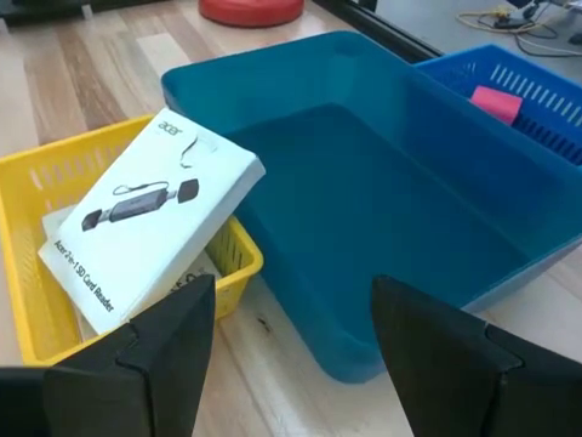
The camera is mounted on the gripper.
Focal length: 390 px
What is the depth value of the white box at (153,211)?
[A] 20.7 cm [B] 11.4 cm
A

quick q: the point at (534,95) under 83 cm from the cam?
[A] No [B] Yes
B

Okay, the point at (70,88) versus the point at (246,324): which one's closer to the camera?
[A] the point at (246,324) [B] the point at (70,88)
A

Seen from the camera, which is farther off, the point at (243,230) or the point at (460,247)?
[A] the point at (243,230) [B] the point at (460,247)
B

